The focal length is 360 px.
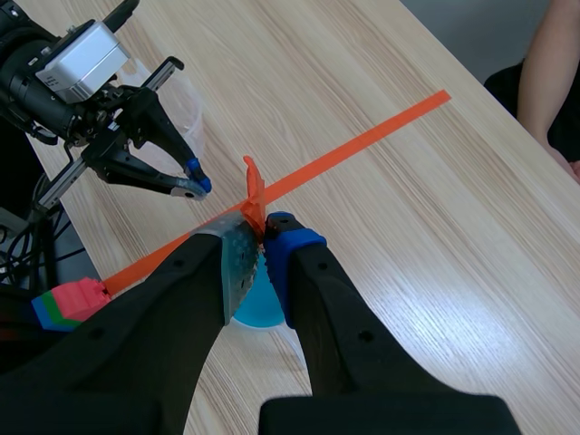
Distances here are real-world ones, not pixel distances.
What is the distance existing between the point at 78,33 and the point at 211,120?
0.893 ft

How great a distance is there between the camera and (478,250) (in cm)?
45.4

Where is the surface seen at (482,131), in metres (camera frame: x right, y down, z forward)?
(0.276, -0.124, 0.520)

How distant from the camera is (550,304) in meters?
0.44

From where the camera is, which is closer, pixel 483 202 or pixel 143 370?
pixel 143 370

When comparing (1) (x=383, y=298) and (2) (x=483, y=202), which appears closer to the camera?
(1) (x=383, y=298)

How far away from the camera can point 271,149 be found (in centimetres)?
47.0

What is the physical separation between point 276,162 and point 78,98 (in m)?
0.28

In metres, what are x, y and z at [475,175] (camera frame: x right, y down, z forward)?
(0.251, -0.056, 0.493)

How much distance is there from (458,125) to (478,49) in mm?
656

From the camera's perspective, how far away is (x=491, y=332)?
421 millimetres

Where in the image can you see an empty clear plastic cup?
[186,112]

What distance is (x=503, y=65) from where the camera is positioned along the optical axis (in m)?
1.02

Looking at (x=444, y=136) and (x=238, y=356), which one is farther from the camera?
(x=444, y=136)

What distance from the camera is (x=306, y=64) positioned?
0.53 m

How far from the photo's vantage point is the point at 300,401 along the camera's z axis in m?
0.05

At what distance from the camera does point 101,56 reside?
0.21 metres

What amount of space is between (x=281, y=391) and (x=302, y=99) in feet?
1.23
